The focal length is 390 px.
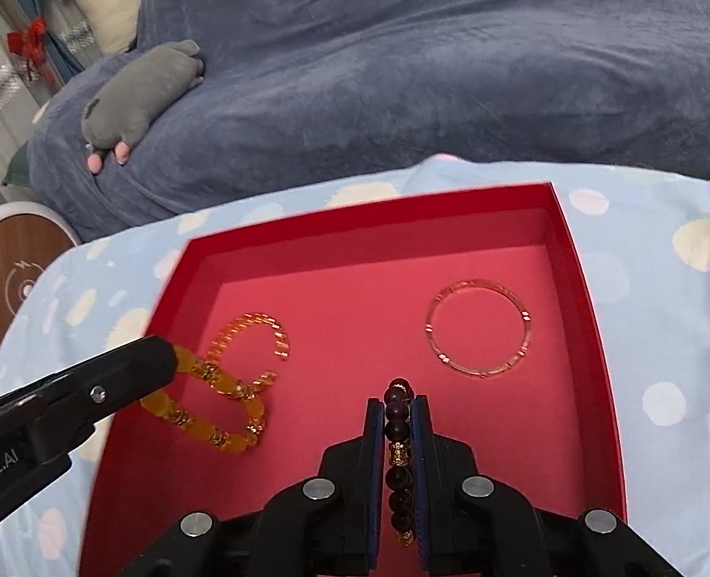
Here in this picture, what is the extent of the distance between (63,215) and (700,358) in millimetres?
1410

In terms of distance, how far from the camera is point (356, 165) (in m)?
0.74

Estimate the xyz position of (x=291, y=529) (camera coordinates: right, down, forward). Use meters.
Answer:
(-0.013, 0.045, 0.064)

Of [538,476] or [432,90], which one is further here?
[432,90]

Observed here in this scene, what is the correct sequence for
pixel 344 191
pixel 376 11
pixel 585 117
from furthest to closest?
pixel 376 11 > pixel 585 117 > pixel 344 191

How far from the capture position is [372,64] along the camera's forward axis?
667 millimetres

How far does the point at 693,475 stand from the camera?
0.11 m

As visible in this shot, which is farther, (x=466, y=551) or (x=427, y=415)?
(x=427, y=415)

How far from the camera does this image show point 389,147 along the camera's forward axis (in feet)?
2.28

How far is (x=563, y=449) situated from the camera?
146 mm

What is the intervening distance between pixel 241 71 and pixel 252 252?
0.96 m

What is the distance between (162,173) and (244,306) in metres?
0.75

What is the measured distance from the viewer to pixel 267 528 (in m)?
0.07

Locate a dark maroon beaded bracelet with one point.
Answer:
[397, 447]

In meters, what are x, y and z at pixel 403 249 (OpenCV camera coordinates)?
(0.030, -0.024, 0.244)

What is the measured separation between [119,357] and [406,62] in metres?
0.70

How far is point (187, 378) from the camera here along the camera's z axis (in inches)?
9.70

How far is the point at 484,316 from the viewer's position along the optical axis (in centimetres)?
20.5
